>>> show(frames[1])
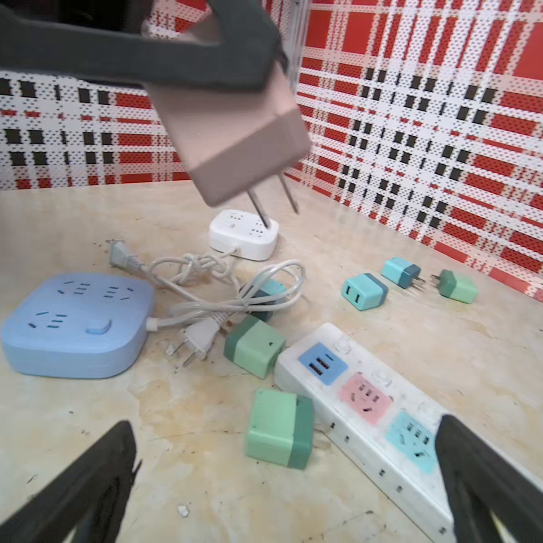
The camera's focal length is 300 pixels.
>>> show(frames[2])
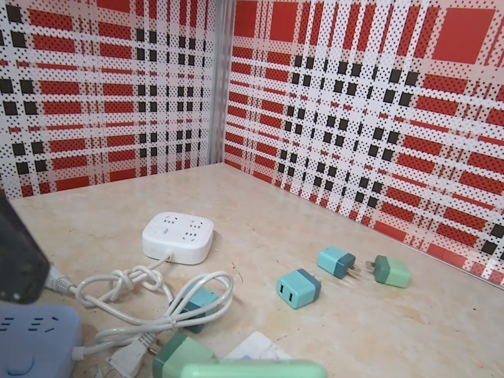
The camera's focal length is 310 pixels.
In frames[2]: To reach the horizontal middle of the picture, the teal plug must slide left.
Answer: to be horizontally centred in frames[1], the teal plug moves left.
